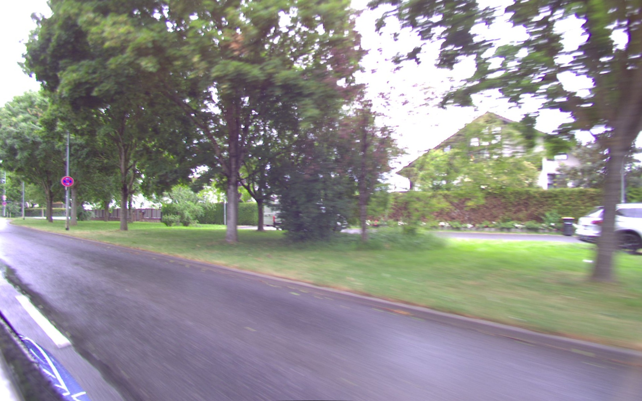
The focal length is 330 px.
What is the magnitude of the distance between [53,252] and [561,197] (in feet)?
89.9

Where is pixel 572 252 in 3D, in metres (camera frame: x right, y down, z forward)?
(8.69, 1.74, 11.30)

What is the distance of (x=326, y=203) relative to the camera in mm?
11333

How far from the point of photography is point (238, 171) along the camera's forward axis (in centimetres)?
1188

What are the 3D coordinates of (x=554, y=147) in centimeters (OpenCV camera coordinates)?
(620, -133, 869)

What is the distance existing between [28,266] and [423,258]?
10.9m

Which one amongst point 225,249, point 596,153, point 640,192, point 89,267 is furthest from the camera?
point 596,153

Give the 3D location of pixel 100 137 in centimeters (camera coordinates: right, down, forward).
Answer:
(-1215, -338, 1883)

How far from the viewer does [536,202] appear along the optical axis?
22452 millimetres

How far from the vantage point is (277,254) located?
10674mm

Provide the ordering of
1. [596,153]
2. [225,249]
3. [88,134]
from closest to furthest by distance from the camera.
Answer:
[225,249] < [88,134] < [596,153]

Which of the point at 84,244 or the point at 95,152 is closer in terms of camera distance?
the point at 84,244

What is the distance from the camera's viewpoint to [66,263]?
950cm

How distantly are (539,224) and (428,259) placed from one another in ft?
59.0

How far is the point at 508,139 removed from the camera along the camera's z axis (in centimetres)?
954

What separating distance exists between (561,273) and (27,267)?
12.9 metres

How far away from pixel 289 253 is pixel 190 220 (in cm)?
2113

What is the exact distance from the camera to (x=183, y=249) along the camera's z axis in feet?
39.2

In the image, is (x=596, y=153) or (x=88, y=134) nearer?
(x=88, y=134)

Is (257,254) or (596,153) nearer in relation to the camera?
(257,254)

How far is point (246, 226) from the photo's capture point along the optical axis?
118 feet

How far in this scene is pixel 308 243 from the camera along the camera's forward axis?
508 inches

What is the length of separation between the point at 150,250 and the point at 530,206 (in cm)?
2320
